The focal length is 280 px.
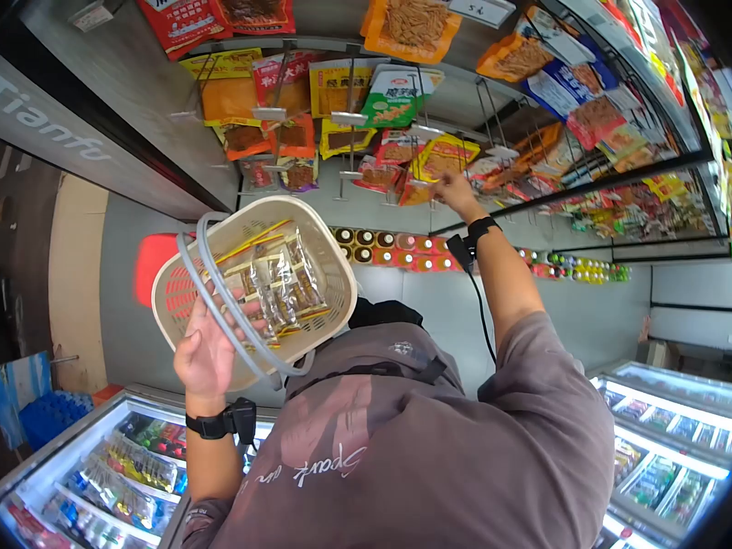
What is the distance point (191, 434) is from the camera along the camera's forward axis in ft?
0.935

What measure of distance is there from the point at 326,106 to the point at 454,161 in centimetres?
53.5

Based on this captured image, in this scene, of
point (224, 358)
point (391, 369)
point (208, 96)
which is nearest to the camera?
point (224, 358)

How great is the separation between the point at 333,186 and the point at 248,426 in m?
1.072

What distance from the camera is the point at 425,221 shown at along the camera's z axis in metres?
1.297

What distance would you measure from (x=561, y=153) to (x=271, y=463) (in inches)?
43.33

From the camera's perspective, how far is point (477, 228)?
0.467 m

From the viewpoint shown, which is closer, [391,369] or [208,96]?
[391,369]

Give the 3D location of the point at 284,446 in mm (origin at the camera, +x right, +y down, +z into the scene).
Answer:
(-92, 202, 273)

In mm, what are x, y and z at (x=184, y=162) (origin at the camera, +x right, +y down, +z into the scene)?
(-470, -292, 578)

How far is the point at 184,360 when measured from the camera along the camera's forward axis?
25.9 centimetres

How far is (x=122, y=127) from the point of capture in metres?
0.313

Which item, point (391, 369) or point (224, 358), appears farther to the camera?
point (391, 369)

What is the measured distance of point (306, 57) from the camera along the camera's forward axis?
490 millimetres

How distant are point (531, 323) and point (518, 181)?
102.8 centimetres

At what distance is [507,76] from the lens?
1.554ft

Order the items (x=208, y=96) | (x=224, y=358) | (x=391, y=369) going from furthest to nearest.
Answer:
(x=208, y=96)
(x=391, y=369)
(x=224, y=358)

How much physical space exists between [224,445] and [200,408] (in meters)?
0.068

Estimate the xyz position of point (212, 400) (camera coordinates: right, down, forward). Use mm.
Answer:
(-196, 165, 297)

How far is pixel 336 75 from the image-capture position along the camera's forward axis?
1.676 feet

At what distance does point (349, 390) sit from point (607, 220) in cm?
200.6

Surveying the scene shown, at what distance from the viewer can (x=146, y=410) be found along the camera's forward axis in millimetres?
1038
